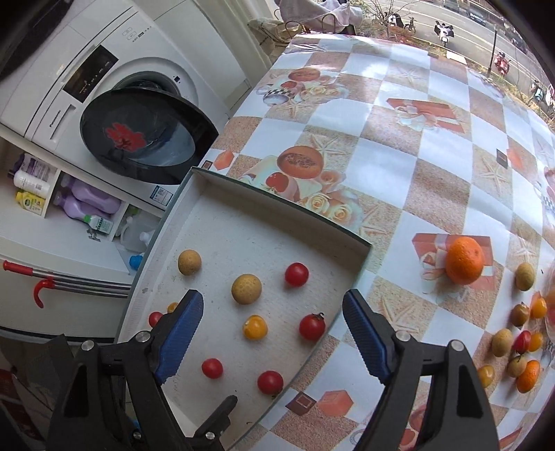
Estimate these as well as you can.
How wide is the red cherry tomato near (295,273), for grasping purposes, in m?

0.019 m, roughly.

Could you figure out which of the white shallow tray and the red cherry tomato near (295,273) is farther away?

The white shallow tray, it's more distant.

